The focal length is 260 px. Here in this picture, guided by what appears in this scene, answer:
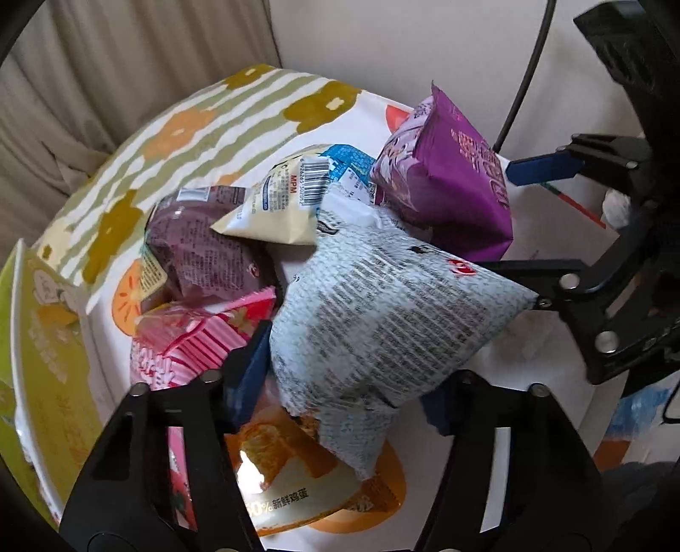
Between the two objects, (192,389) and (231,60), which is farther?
(231,60)

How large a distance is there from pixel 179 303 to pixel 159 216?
0.060 meters

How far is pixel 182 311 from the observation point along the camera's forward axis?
0.124 m

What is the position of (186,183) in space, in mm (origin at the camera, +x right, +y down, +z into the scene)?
(-342, -176, 486)

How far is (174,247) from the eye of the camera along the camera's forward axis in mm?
132

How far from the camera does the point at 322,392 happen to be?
0.254 feet

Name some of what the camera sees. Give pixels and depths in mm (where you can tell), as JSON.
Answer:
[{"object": "grey-white snack bag", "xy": [382, 306], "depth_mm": 74}, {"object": "green box", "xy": [38, 339]}]

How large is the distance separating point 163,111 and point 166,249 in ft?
3.407

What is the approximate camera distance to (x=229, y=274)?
0.142 meters

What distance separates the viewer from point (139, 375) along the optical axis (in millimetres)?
97

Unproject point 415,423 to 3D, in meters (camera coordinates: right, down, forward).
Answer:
(0.044, 0.095, 0.128)

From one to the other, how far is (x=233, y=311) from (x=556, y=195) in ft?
0.735

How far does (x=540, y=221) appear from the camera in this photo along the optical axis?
0.150 meters

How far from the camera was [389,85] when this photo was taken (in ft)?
2.092

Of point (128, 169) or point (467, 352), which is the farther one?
point (128, 169)

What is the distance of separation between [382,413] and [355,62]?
35.30 inches

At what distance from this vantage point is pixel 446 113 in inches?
4.18

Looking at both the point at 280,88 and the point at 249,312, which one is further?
the point at 280,88
